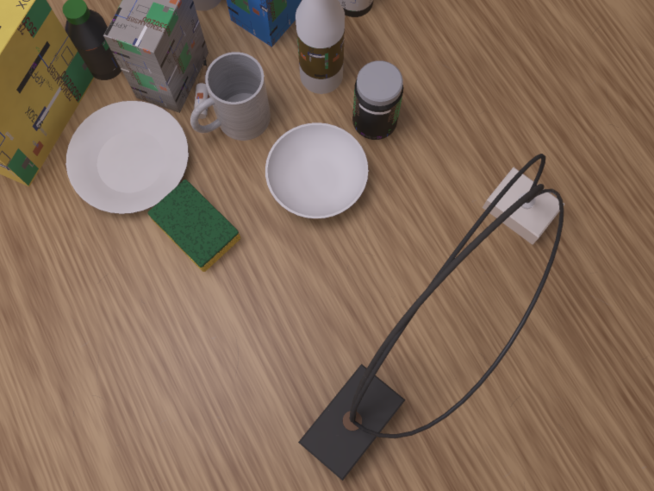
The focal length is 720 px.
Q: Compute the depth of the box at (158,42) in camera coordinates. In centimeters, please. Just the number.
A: 85.1
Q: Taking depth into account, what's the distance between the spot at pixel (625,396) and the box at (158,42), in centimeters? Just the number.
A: 70.3
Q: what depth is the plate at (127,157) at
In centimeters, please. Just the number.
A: 97.1
